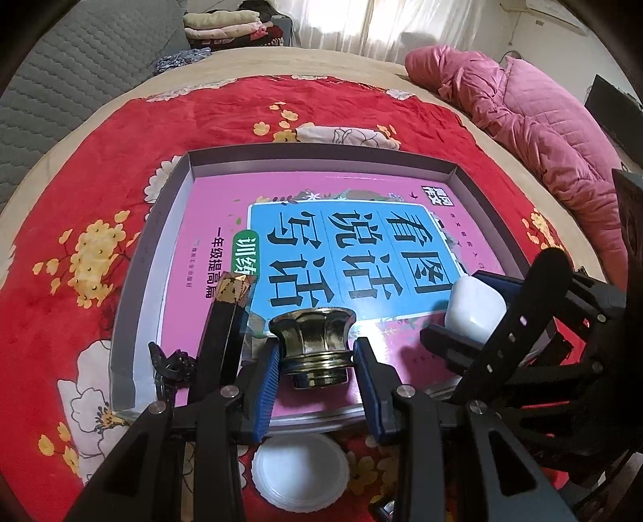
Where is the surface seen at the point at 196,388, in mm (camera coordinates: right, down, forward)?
(-58, 50, 98)

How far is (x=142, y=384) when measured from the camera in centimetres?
10.3

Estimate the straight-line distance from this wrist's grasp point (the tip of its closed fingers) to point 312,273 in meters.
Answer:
0.052

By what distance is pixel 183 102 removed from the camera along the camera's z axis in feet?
1.047

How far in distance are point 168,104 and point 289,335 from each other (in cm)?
50.5

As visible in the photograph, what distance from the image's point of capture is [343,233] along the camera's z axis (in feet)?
0.610

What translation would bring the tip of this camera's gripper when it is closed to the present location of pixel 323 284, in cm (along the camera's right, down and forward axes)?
(0.3, -3.2, 3.0)

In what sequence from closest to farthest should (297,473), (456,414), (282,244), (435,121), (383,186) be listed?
(456,414) → (297,473) → (282,244) → (383,186) → (435,121)

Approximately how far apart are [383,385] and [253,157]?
21.9cm

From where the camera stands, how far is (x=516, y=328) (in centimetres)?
6.8

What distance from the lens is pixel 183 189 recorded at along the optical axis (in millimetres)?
186

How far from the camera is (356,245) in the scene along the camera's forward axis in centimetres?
18.1

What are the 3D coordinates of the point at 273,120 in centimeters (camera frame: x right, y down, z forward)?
(-6.1, -21.4, 27.5)

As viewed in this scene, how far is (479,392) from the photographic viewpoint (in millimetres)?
82

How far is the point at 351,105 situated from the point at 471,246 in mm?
331

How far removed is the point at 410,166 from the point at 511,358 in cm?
23.2

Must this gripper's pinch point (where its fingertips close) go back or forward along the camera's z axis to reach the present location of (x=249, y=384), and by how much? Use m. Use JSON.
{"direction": "back", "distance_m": 0.050}

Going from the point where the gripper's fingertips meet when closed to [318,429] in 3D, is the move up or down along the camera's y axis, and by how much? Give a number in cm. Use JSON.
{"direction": "down", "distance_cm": 2.8}

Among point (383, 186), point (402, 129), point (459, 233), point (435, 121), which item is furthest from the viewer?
point (435, 121)

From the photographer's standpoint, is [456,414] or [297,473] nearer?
[456,414]

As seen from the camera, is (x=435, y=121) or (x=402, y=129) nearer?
(x=402, y=129)

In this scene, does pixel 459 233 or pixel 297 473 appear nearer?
pixel 297 473

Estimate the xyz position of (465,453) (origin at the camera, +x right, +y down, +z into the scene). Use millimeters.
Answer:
(45, 53, 52)

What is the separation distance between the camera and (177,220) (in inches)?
6.81

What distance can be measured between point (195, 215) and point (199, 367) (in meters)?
0.132

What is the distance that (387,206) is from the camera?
213 mm
